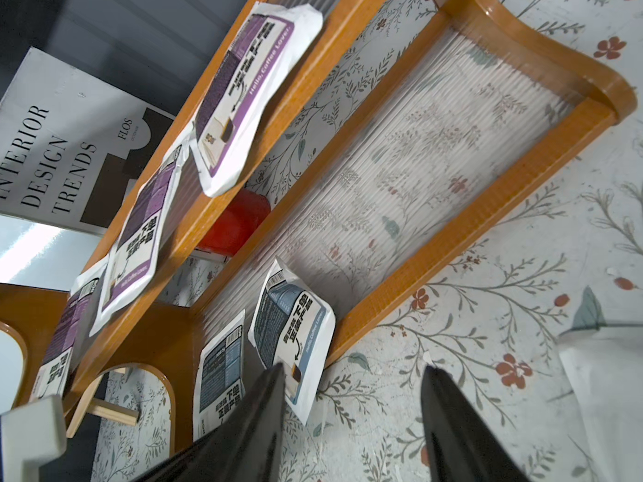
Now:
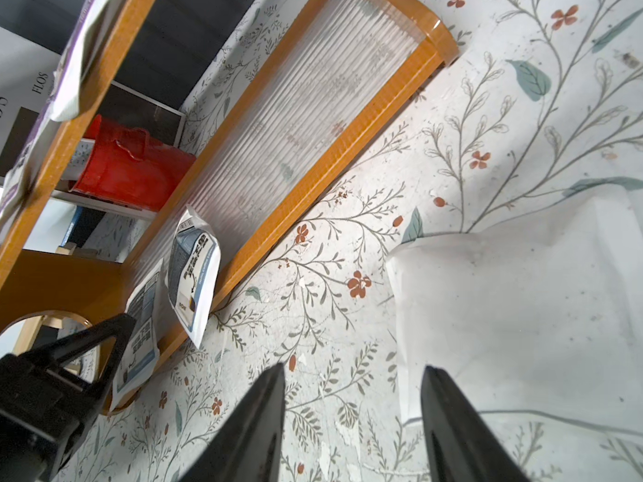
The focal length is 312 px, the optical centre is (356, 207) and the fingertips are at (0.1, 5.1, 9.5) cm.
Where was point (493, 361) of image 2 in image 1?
out of view
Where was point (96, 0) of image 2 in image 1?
[273, 70]
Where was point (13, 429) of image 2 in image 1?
out of view
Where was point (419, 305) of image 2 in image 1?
[631, 418]
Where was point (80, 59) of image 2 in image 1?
[253, 133]
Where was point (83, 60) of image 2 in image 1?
[255, 134]
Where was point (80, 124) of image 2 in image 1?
[227, 196]
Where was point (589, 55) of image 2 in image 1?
out of view
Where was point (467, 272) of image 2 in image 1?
out of view
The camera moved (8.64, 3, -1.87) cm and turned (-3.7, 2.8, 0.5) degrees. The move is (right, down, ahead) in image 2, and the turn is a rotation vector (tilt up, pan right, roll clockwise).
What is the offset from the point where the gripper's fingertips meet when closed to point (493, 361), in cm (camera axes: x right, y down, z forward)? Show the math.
Same point in image 1: out of view, so can't triangulate
Depth by eye ≈ 15.6 cm
Right of the camera ≈ 6.9 cm
Down from the camera ≈ 7.2 cm
Offset = (right, down, depth) - fingertips = (6.9, 7.2, 15.6) - (0.1, 5.1, 9.5) = (6.8, 2.1, 6.1) cm
Between the fingers? no
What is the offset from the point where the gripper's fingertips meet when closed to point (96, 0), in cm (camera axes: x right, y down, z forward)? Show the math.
Same point in image 1: (273, 70)
Lens distortion: small
Without the rotation = (273, 70) rotated by (3.7, -2.8, -0.5) degrees = (252, 44)
Shift in x = 252 - 96 = 156 px
Pixels from centre = 252 - 356 = -104 px
Depth = (focal length · move right - pixels from centre · move ahead) / shift = (312 · 8.64 - (-104) · (-1.87)) / 156 = (2695.68 - 194.48) / 156 = 2501.2 / 156 = 16.0 cm
Right of the camera ≈ -13.4 cm
Down from the camera ≈ -9.9 cm
Offset = (right, down, depth) - fingertips = (-13.4, -9.9, 16.0) - (0.1, 5.1, 9.5) = (-13.5, -15.0, 6.5) cm
Between the fingers? no
